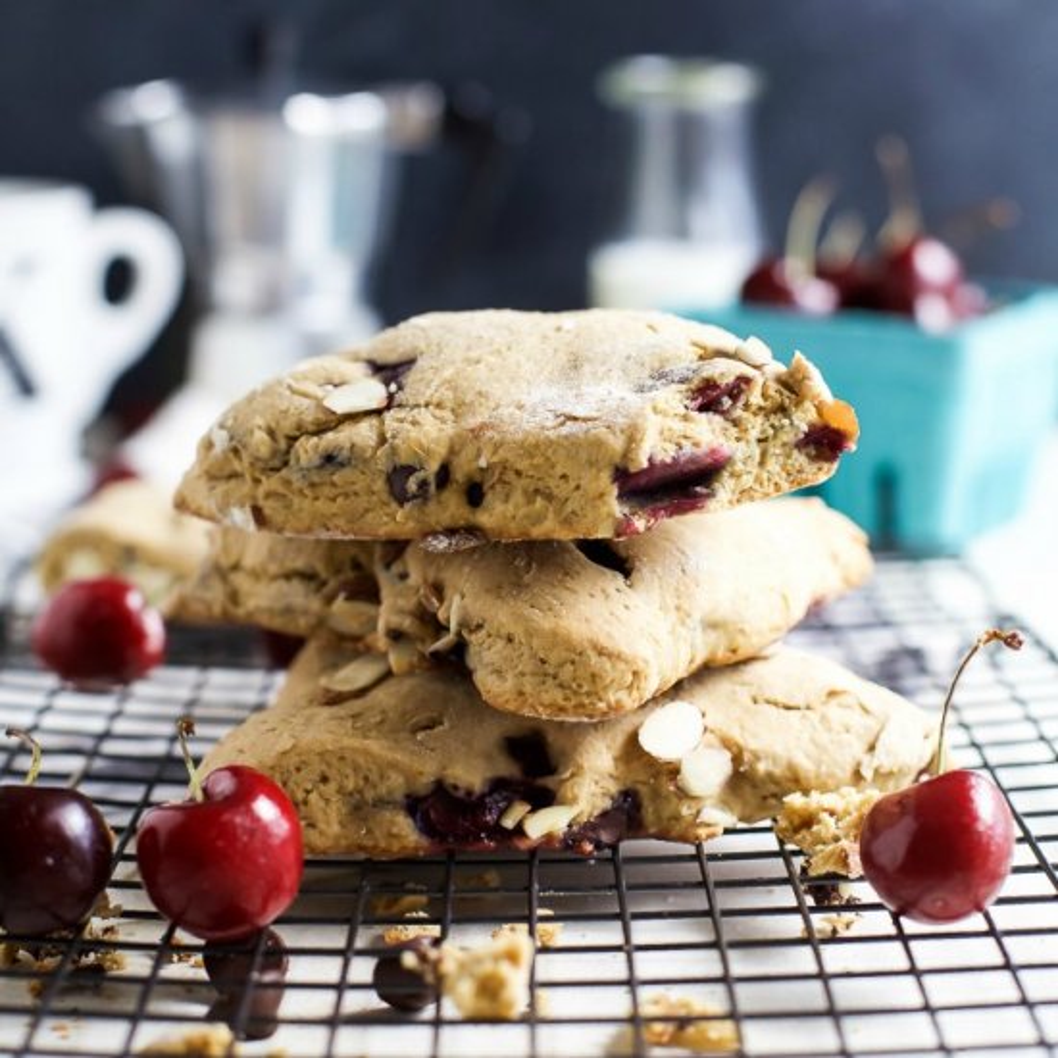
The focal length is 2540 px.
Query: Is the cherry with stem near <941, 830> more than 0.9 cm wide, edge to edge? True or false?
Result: true
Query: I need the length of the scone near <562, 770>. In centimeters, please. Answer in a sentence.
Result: A ruler laid along the scone near <562, 770> would read about 11.4 cm.
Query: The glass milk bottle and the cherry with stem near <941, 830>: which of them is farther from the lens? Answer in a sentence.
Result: Between the glass milk bottle and the cherry with stem near <941, 830>, the object deeper in the scene is the glass milk bottle.
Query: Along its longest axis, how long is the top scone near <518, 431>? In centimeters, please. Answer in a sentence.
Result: Lengthwise, the top scone near <518, 431> comes in at around 10.0 cm.
